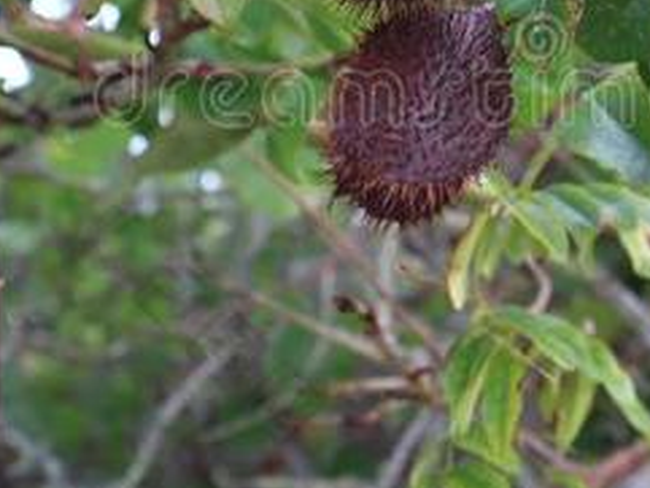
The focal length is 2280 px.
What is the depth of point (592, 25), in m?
0.66
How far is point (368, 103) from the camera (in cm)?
69.7
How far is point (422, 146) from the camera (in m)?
0.68
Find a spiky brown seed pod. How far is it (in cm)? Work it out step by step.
Position in the image: (419, 111)
Edges: (365, 211), (484, 6)
Span in pixels = √((484 - 365)² + (211 - 6)²) = 237 px
True span ≈ 7.1 cm
Distance = focal length · true span / span in pixels = 2280 · 7.1 / 237 = 68.3 cm
